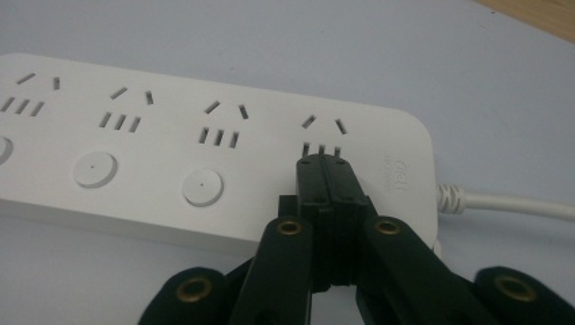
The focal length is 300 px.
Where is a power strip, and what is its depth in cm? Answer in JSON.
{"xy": [147, 155], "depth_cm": 11.4}
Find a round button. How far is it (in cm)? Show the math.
Position in the image: (202, 190)
Opposite edges: (183, 188), (223, 188)
Span in the image = 223 - 183 = 40 px
True span ≈ 1.4 cm
Depth = focal length · true span / span in the image = 300 · 1.4 / 40 = 10.5 cm
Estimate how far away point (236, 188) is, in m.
0.109
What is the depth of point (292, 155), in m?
0.116
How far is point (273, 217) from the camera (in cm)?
10.4
